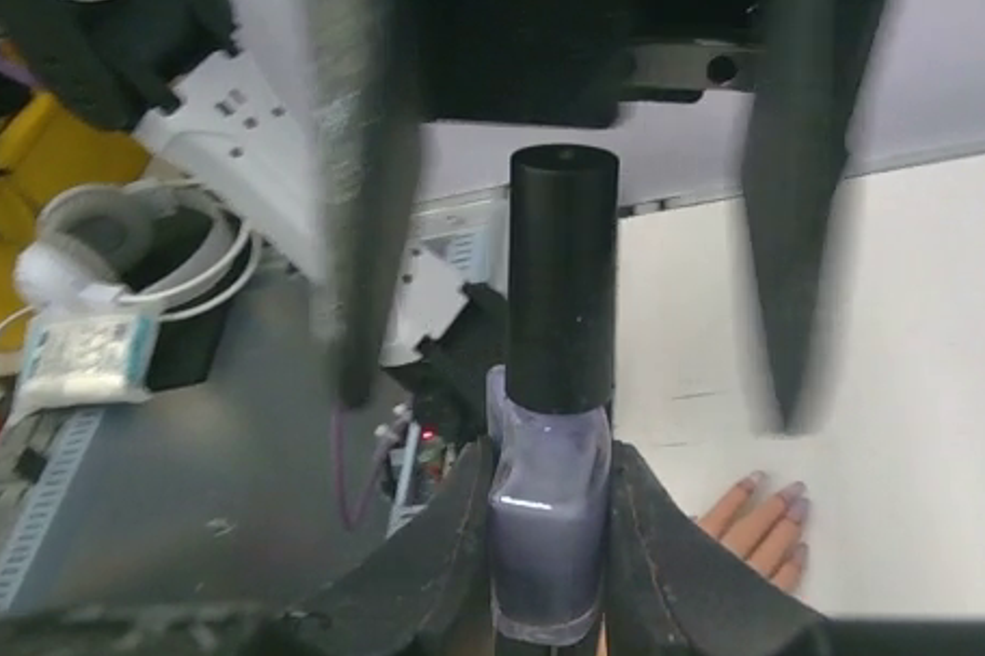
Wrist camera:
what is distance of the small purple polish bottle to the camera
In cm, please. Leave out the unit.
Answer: 11.6
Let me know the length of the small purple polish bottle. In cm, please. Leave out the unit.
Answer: 7.2
